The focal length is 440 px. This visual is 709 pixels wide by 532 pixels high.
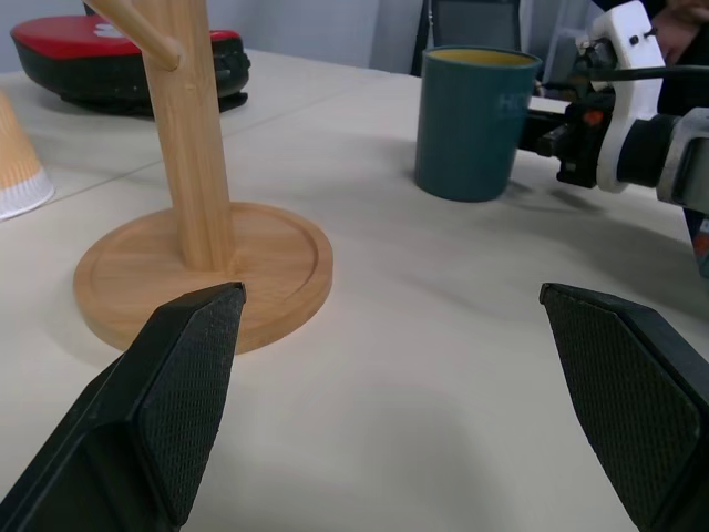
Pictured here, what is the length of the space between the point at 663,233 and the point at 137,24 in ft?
1.09

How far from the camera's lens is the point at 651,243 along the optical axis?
0.29m

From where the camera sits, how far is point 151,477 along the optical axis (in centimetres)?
6.1

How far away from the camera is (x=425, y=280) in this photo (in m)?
0.24

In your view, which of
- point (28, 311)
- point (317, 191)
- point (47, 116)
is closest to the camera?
point (28, 311)

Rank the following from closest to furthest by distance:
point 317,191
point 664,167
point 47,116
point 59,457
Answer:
point 59,457 < point 664,167 < point 317,191 < point 47,116

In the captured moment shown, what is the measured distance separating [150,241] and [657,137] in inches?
11.80

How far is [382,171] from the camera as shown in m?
0.37

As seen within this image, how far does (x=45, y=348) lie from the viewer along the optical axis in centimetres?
18.2

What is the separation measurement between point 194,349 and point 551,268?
230 millimetres

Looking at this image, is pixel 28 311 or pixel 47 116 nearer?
pixel 28 311

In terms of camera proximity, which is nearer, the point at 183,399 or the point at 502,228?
the point at 183,399

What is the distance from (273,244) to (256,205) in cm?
4.6

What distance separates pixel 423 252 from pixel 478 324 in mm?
67

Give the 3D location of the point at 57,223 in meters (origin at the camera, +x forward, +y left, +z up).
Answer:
(0.267, 0.182, 0.026)

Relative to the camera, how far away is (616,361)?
7.3cm

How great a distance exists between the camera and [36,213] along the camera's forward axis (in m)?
0.28

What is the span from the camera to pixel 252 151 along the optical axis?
0.39 meters

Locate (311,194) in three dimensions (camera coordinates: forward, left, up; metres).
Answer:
(0.322, 0.031, 0.052)

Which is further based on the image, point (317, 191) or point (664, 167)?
point (317, 191)

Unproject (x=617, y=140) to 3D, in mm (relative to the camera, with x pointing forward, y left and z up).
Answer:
(274, -166, 79)

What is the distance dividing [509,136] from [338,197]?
0.13 meters

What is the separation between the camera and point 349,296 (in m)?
0.23
